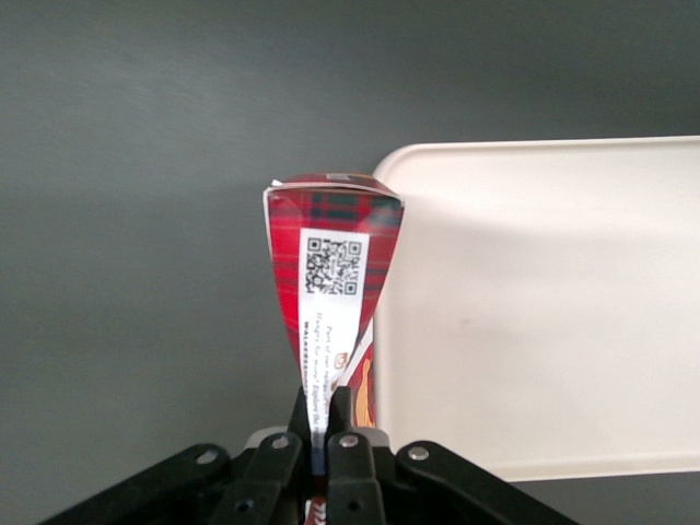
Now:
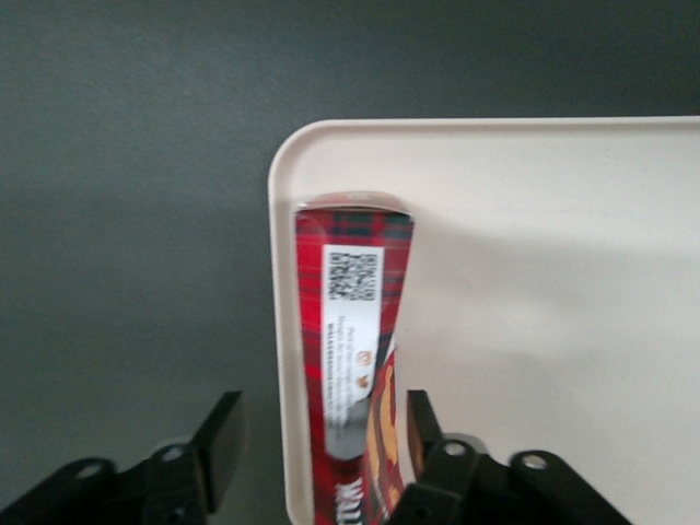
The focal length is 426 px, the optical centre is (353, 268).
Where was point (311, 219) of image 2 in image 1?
moved
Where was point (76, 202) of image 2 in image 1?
[208, 214]
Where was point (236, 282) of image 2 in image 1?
hidden
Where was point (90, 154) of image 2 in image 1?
[221, 175]
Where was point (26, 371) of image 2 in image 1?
[162, 357]
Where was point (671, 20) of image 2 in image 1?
[679, 61]
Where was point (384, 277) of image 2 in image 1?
moved
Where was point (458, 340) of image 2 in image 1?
[518, 313]
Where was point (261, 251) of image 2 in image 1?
hidden
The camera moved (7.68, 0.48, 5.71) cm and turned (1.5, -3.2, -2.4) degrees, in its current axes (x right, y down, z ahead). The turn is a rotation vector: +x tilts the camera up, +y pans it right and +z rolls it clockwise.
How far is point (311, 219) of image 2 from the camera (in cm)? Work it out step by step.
Match in image 1: it moved, so can't triangulate
Depth ≈ 13.7 cm
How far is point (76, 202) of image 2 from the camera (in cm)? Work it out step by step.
Match in image 1: (208, 214)
Lens distortion: small
Corrected for the turn = (208, 214) rotated by (-1.5, 3.2, 2.4) degrees = (237, 221)
Parallax in x = 237 - 76 = 161 px
Pixels from centre = 237 - 353 = -116 px
Depth = (focal length * move right - pixels from centre * move ahead) / parallax = (426 * 7.68 - (-116) * 5.71) / 161 = (3271.68 - (-662.36)) / 161 = 3934.04 / 161 = 24.4 cm
